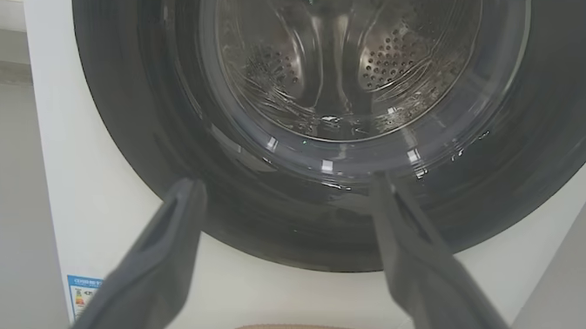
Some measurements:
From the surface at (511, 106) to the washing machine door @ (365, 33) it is 15cm.
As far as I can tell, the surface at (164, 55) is 35cm from the camera.
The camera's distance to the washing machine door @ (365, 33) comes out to 40cm.
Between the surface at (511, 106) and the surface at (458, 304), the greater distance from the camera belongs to the surface at (511, 106).
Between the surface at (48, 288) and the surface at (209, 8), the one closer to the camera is the surface at (209, 8).
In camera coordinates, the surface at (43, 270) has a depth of 67cm.
